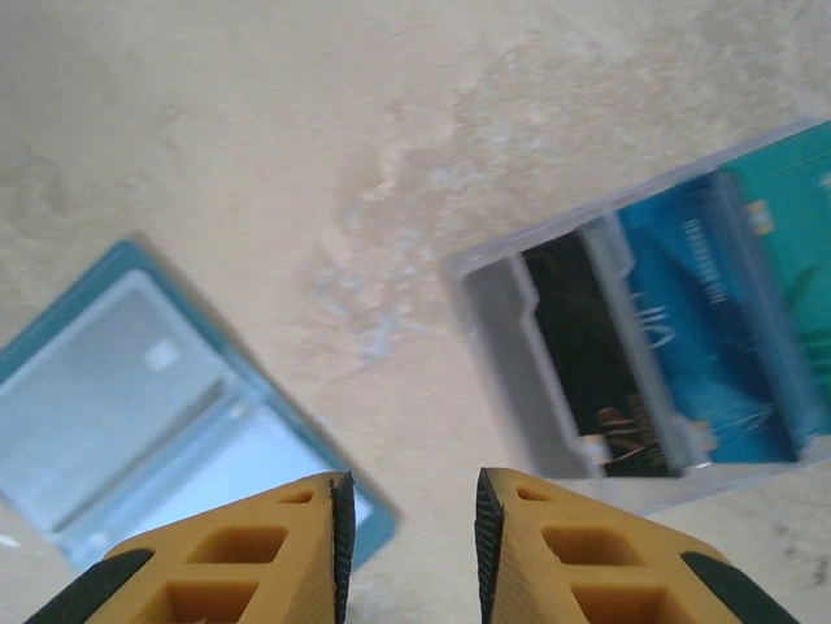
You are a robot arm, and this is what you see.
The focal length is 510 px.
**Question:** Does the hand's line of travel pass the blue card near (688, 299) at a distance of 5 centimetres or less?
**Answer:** no

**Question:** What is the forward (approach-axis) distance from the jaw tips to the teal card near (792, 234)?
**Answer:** 8.5 centimetres

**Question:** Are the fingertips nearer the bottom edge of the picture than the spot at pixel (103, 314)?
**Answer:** yes

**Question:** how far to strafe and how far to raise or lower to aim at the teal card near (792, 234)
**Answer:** right: 11.7 centimetres / up: 2.2 centimetres

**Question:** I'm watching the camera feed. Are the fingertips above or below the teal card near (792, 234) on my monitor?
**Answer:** below

